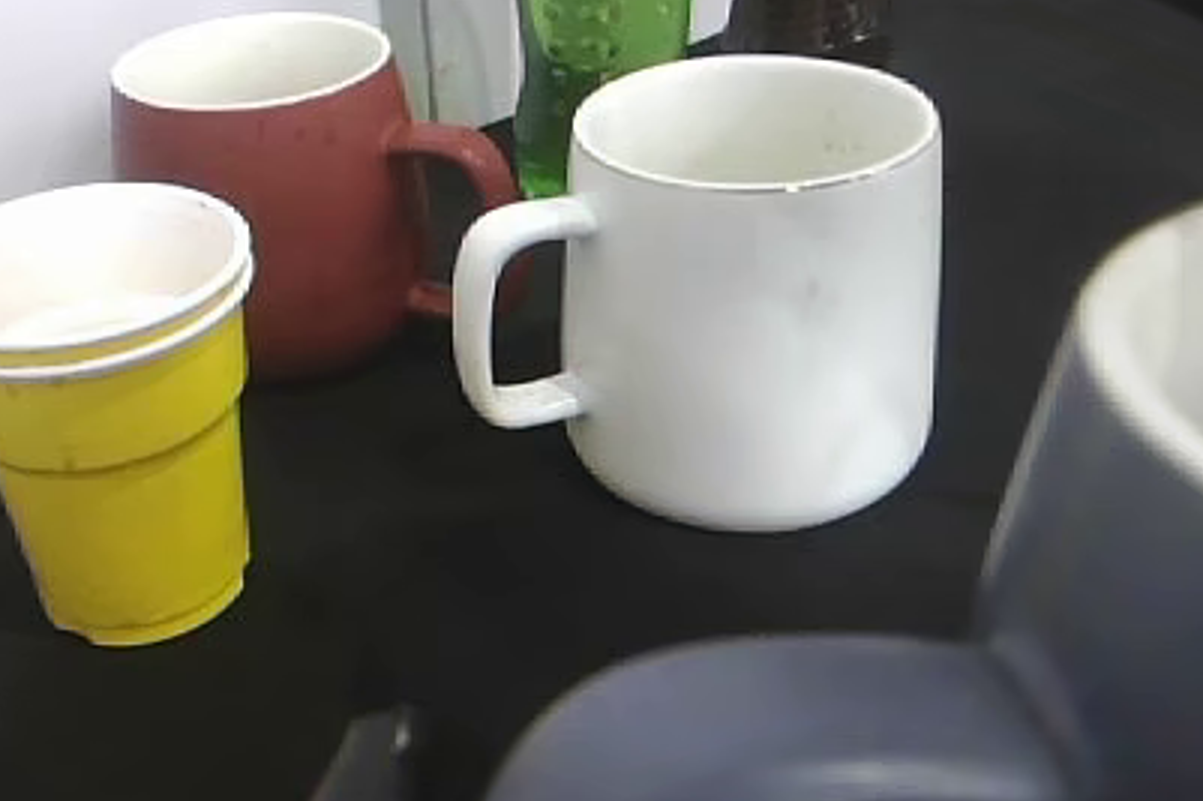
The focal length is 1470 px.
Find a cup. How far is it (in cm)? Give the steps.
Position in the image: (748, 217)
Endpoints: (454, 284), (936, 299)
Apparent size = sqrt((936 - 454)**2 + (299 - 284)**2) = 482 px
Physical size ~ 10.8 cm
Depth = focal length * physical size / apparent size = 1470 * 10.8 / 482 = 32.9 cm
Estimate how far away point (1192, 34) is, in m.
0.574
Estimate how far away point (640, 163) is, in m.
0.371
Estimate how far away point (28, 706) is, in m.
0.303
